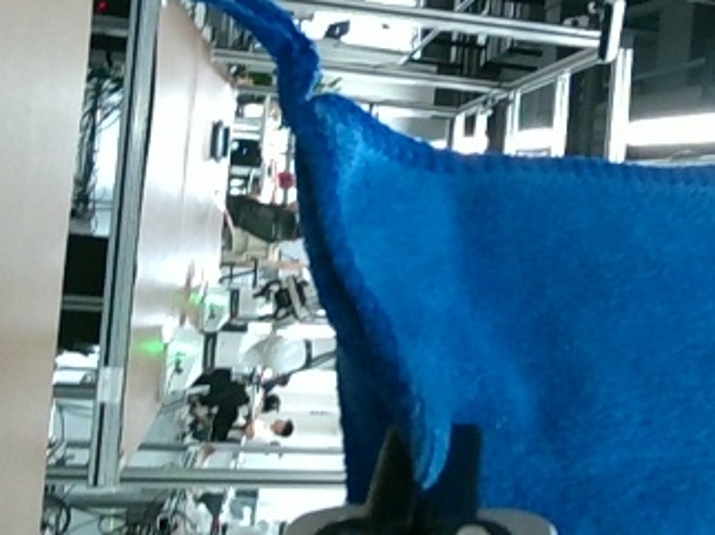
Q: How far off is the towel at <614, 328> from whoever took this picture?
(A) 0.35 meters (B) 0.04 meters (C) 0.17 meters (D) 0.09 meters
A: C
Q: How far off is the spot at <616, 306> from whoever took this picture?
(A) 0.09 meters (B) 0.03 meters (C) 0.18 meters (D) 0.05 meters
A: C
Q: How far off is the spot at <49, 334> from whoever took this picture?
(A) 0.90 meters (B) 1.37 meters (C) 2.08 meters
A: B
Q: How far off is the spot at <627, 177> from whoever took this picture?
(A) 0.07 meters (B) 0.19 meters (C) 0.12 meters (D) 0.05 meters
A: B
